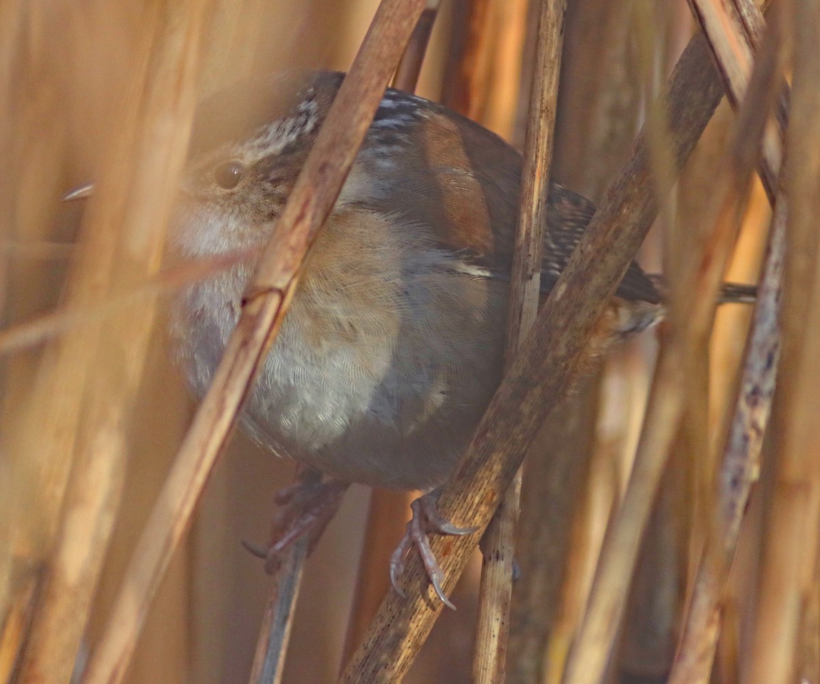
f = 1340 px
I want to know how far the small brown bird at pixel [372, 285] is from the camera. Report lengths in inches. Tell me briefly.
From the lens, the small brown bird at pixel [372, 285] is about 7.1 inches away.
